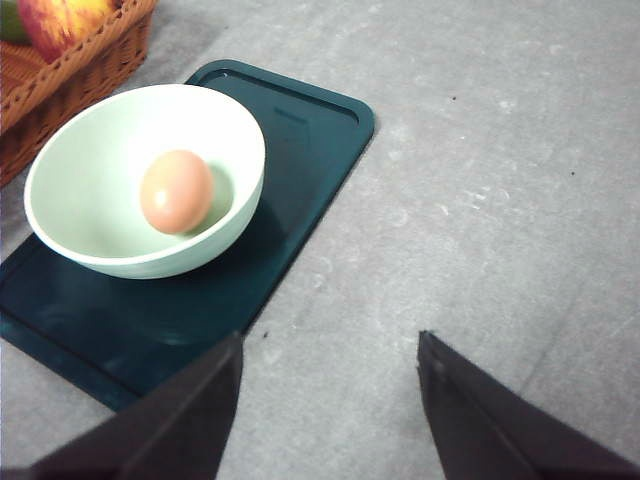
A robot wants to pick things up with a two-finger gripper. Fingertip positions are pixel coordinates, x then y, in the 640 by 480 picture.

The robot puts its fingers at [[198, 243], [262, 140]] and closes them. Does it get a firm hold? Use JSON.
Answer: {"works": false, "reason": "slips"}

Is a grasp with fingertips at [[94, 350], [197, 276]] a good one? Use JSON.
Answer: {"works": false, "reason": "finger_hits_object"}

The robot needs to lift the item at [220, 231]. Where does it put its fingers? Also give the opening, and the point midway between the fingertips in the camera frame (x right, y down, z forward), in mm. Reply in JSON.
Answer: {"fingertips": [[38, 254], [166, 193]], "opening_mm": 77, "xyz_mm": [-132, -9, 268]}

